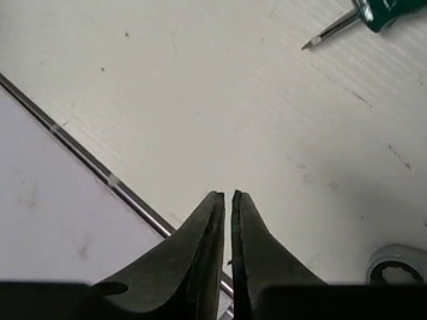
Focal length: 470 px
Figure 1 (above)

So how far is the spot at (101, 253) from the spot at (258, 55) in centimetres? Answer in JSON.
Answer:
{"estimate_cm": 21.9}
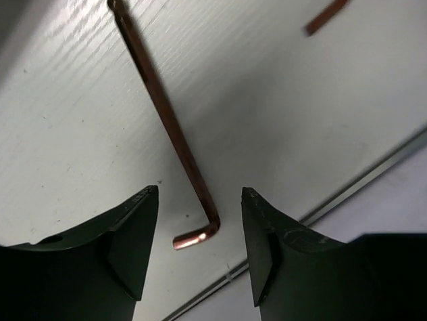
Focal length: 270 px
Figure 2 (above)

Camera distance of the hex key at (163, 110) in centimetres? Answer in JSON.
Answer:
{"estimate_cm": 15.3}
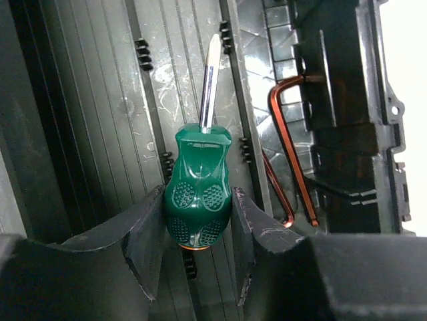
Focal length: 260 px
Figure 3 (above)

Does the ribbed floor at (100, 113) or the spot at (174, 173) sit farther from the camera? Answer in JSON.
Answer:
{"estimate": "ribbed floor at (100, 113)"}
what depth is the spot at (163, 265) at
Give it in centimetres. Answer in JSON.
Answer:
{"estimate_cm": 16.6}
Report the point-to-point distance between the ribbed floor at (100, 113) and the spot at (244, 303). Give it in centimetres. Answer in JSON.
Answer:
{"estimate_cm": 12.9}
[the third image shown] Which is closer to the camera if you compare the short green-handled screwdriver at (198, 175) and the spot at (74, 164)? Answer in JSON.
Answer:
{"estimate": "short green-handled screwdriver at (198, 175)"}
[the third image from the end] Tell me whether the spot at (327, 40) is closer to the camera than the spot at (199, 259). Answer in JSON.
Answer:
{"estimate": false}
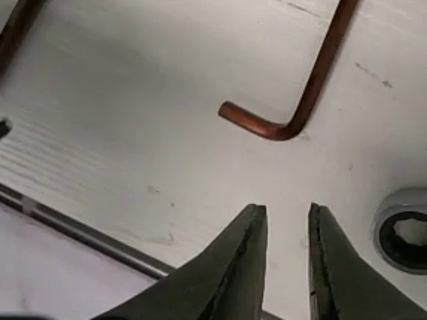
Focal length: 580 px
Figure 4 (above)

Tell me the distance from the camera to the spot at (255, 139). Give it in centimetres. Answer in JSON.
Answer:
{"estimate_cm": 24.3}
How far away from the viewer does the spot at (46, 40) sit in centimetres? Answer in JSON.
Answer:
{"estimate_cm": 26.6}
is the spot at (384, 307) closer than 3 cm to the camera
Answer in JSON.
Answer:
{"estimate": false}
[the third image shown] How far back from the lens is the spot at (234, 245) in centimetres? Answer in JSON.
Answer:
{"estimate_cm": 12.5}
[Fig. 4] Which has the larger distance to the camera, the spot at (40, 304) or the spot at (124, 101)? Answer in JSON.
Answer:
{"estimate": "spot at (40, 304)"}
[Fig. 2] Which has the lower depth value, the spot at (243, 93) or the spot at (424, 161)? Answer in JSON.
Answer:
{"estimate": "spot at (243, 93)"}
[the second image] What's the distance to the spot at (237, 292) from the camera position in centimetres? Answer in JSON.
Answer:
{"estimate_cm": 23.6}
